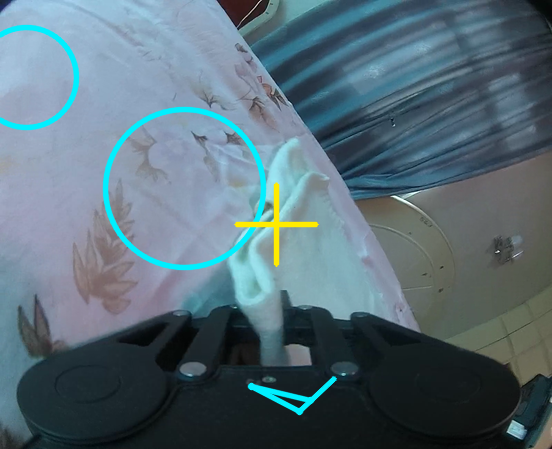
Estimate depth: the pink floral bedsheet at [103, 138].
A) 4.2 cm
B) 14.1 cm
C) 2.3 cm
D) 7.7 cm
D)

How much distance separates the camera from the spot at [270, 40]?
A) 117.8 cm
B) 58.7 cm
A)

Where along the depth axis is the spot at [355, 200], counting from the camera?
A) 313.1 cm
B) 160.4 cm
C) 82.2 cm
B)

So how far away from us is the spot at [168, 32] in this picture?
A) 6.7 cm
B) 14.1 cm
B)

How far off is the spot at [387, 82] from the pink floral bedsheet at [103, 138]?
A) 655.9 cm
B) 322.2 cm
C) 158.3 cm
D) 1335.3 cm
C)

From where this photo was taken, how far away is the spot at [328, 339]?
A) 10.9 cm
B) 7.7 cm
B)

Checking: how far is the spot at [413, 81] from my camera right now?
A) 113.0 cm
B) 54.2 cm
A)

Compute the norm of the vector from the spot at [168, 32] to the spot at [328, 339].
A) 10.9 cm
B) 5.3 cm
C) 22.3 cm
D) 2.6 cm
C)

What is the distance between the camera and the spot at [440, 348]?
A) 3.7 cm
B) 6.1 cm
B)

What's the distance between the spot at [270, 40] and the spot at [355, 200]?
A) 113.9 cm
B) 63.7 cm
A)

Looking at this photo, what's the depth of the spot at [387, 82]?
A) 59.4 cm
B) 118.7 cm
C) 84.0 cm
B)

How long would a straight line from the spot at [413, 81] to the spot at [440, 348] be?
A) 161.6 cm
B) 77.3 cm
A)

